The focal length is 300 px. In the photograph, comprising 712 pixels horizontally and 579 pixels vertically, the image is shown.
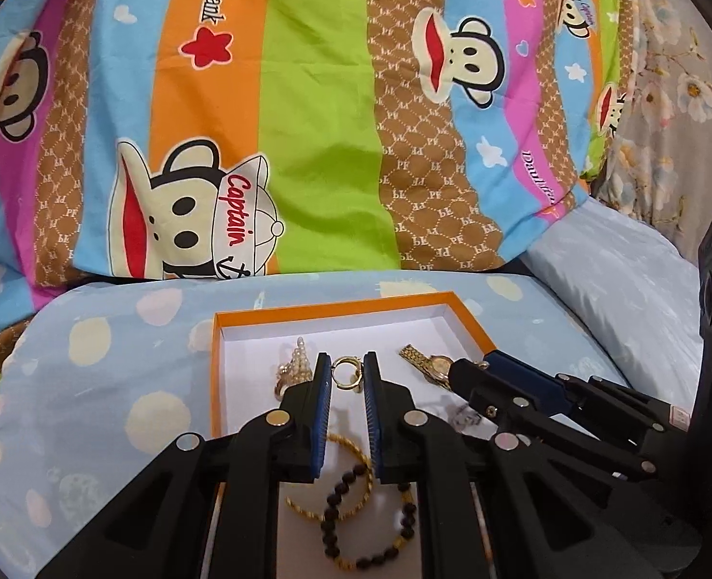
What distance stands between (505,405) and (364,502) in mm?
101

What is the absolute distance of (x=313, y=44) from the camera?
0.288 metres

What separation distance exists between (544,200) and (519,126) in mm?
154

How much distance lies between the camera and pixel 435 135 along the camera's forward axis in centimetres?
36.5

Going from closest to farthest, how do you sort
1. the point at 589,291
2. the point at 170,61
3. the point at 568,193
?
the point at 170,61 < the point at 589,291 < the point at 568,193

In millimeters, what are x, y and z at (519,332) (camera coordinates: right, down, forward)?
(171, 45, 276)

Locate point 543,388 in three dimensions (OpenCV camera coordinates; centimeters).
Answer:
(9.3, 4.9, 12.1)

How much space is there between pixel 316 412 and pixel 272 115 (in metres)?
0.326

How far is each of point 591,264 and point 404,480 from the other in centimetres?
44.9

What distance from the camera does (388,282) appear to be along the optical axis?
0.309m

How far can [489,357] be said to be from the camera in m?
0.152

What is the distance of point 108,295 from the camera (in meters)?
0.226

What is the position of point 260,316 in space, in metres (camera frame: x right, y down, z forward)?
(-0.071, 0.020, 0.214)

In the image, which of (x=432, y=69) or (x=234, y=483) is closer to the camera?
(x=234, y=483)

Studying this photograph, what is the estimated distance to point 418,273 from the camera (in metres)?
0.339

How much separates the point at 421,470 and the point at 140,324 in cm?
24.8

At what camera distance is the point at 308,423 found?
8.0cm

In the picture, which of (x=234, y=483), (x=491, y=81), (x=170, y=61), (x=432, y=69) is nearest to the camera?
(x=234, y=483)

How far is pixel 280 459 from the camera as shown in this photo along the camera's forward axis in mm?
68

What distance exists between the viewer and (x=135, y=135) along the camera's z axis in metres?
0.218

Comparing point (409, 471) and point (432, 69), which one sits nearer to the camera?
point (409, 471)

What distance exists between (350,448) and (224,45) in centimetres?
43.2

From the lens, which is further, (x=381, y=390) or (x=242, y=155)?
(x=242, y=155)
